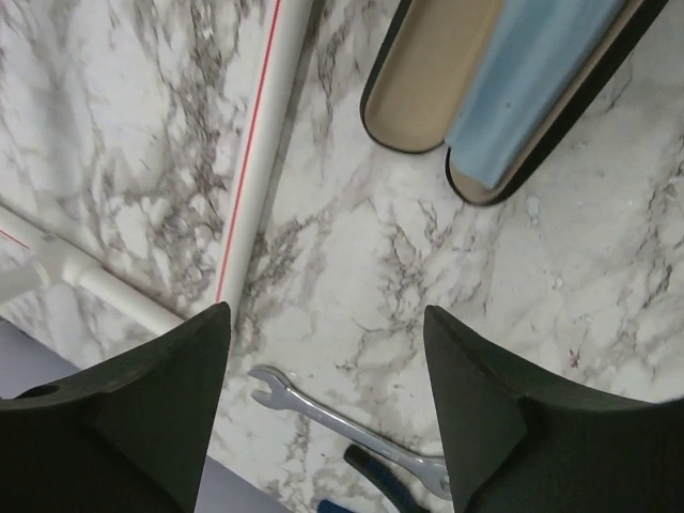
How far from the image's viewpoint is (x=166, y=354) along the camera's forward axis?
9.8 centimetres

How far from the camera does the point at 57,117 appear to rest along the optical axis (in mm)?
376

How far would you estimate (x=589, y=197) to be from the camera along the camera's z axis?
0.238m

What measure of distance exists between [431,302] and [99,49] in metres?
0.325

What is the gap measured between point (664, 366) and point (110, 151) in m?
0.454

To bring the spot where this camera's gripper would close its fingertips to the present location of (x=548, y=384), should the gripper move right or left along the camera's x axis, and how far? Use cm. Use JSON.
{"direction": "right", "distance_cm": 4.5}

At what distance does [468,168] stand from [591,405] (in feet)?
0.590

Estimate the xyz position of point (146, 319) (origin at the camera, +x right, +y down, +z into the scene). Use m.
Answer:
(-0.192, 0.055, 0.403)

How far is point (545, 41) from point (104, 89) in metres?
0.332

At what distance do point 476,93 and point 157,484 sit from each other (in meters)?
0.207

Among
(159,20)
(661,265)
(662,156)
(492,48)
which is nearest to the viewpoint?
(492,48)

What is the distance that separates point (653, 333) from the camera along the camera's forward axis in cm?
25.5

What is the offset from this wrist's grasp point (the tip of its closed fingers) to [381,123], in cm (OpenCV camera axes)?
(2.7, -9.7, 8.9)

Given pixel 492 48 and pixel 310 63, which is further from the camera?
pixel 310 63

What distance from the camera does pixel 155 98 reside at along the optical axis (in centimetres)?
32.6

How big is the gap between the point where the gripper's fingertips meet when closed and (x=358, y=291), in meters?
0.179

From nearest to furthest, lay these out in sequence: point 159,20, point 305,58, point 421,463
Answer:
point 305,58
point 159,20
point 421,463

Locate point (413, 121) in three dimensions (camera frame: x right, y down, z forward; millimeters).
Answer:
(38, -79, 236)

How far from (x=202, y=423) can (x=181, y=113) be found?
0.274 m

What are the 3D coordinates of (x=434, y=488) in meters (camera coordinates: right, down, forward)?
(0.081, 0.206, 0.377)

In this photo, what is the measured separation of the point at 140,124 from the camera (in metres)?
0.343

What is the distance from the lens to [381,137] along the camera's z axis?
244 mm

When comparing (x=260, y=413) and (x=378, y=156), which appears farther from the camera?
(x=260, y=413)

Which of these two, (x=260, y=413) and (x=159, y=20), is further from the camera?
(x=260, y=413)

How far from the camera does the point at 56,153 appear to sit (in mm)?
397

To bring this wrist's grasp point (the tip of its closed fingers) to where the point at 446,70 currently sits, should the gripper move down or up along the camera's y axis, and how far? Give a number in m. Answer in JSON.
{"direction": "up", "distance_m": 0.118}

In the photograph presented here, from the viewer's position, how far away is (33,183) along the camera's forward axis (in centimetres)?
42.9
